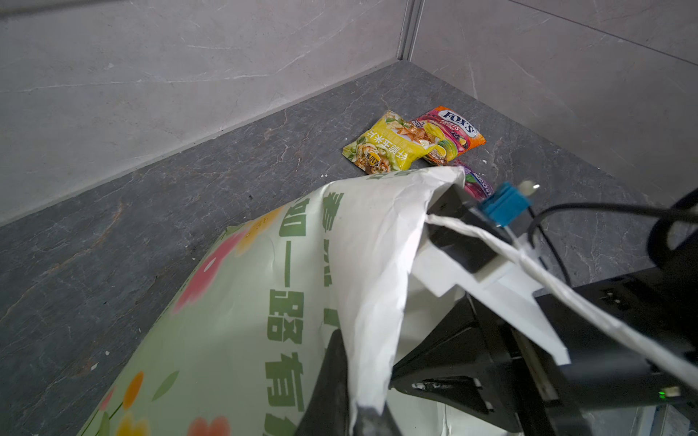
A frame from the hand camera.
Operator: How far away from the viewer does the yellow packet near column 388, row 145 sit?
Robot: The yellow packet near column 388, row 145 sits about 45 centimeters away.
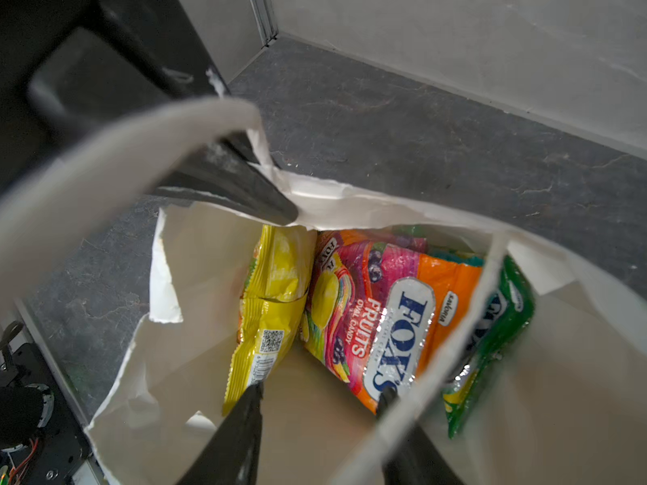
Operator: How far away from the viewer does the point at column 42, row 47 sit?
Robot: The point at column 42, row 47 sits about 6 centimeters away.
